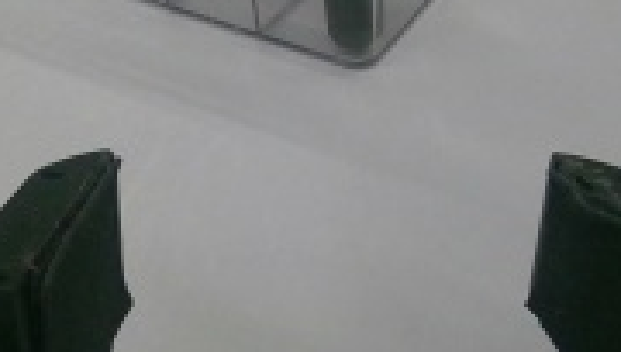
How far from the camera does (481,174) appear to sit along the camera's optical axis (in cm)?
21.6

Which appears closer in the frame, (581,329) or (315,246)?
(581,329)

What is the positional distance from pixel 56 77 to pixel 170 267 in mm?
98

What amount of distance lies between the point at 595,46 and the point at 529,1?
0.103 ft

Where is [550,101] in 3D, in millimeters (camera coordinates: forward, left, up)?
(235, -73, 23)

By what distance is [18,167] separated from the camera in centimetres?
22.9

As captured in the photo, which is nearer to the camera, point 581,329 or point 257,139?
point 581,329

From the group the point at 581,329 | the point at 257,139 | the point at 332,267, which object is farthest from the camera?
the point at 257,139

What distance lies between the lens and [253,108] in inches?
9.48

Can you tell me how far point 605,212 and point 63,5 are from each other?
253 mm

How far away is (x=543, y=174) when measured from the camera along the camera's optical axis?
0.215 meters

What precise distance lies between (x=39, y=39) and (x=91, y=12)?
0.076ft

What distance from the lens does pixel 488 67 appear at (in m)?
0.248

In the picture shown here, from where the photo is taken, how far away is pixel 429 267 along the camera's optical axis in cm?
19.6

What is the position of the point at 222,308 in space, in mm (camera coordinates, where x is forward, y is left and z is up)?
(190, 23, -34)

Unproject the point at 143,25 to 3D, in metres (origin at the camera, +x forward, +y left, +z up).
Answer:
(0.277, 0.062, 0.056)

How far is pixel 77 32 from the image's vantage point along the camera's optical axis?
27.7cm

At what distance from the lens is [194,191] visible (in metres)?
0.218

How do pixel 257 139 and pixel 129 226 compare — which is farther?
pixel 257 139

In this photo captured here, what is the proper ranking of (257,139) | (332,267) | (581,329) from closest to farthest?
(581,329) < (332,267) < (257,139)

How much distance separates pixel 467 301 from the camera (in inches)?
7.40

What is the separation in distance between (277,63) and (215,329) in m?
0.104
